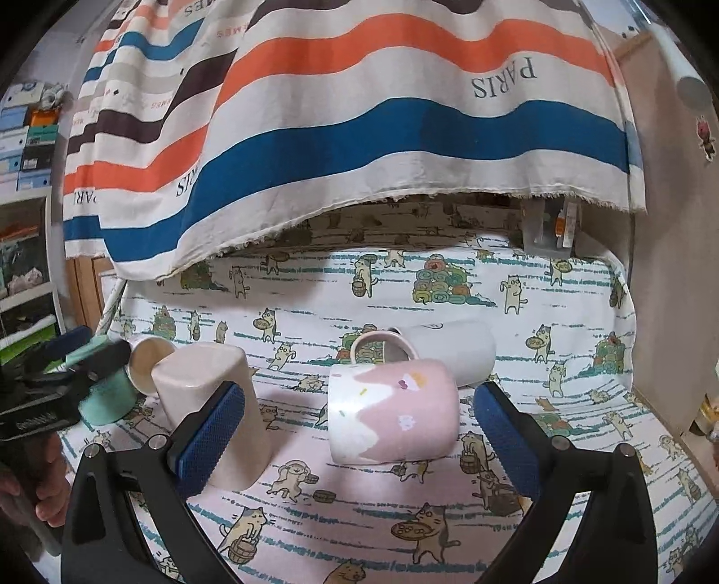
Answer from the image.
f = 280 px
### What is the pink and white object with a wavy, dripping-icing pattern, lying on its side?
A mug

### How far is the pink cup at (x=393, y=411) away from the spot at pixel (x=315, y=263) in inches?
9.7

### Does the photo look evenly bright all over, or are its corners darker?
The corners are darker, while the middle of the scene is fairly well lit.

### Estimate depth: the spot at (x=584, y=324). I need it in inches.
11.6

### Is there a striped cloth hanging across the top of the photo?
Yes, there is.

### From the spot at pixel (x=293, y=356), how far is the spot at (x=584, y=324) in inches?
16.8

